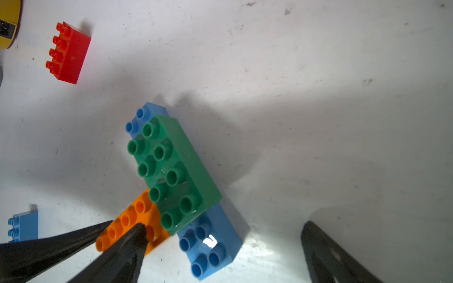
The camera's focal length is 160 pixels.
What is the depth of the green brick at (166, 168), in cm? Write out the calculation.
Physical size ~ 6.1 cm
Opposite edges: (142, 127), (196, 218)
Size in the image = sqrt((196 - 142)**2 + (218 - 127)**2) = 106 px
Distance from the camera = focal length * physical size / size in the image = 160 * 6.1 / 106 = 9.2 cm
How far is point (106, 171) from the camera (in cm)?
18.4
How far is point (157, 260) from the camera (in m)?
0.149
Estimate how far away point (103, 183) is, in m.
0.185
